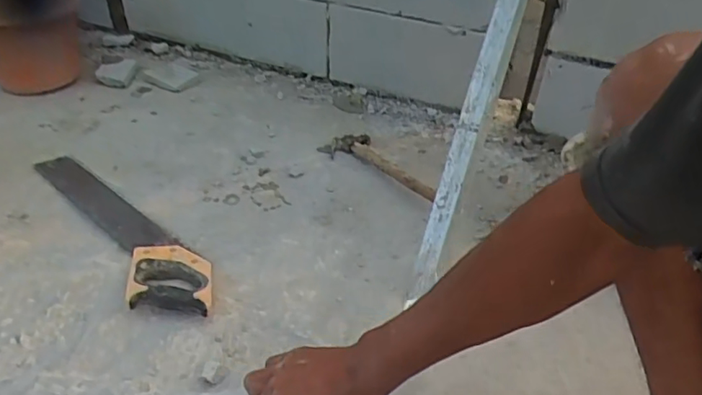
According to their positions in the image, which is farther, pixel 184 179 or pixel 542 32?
pixel 542 32

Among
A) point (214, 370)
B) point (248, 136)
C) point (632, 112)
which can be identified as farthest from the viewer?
point (248, 136)

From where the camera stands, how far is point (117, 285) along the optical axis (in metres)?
0.806

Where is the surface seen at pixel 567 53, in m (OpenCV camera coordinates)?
(0.416, -0.276, 1.103)

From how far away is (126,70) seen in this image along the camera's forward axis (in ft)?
4.456

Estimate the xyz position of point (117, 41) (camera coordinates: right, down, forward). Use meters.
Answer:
(-0.617, -0.412, 1.516)

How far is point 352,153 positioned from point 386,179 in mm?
126

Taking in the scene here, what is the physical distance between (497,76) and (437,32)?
0.432m

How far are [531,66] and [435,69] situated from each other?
21.4 centimetres

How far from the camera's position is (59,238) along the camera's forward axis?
0.881 m

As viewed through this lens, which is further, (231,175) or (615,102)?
(231,175)

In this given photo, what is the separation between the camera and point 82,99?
1250 mm

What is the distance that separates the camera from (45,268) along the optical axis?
2.737 ft

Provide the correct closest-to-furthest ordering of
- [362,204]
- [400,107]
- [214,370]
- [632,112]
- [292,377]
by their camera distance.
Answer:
1. [632,112]
2. [292,377]
3. [214,370]
4. [362,204]
5. [400,107]

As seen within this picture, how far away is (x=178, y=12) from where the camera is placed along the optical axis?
1.467 meters

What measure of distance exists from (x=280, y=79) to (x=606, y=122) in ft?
3.292

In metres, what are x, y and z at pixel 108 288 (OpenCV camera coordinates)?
(-0.340, 0.128, 0.804)

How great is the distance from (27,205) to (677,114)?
3.175 ft

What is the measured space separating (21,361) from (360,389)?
1.585 feet

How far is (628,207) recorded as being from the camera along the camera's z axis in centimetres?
30.8

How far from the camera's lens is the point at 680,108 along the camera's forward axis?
277 mm

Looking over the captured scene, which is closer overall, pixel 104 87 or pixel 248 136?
pixel 248 136

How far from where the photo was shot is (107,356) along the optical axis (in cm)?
72.6
